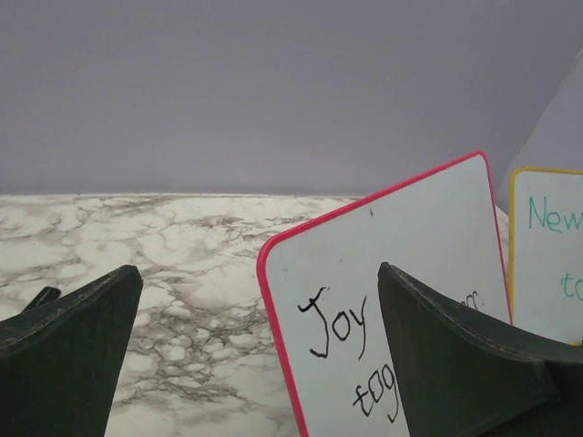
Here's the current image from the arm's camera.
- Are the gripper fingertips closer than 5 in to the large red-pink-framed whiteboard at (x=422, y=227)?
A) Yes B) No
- B)
